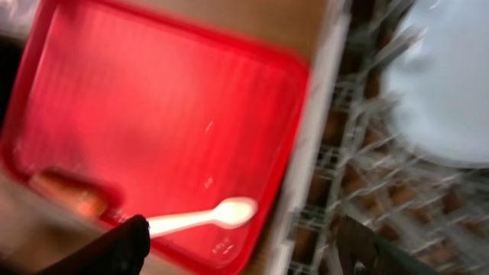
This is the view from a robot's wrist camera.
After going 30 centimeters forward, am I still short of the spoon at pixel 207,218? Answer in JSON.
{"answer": false}
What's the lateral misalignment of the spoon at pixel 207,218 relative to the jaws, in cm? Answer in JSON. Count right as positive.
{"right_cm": -4.7}
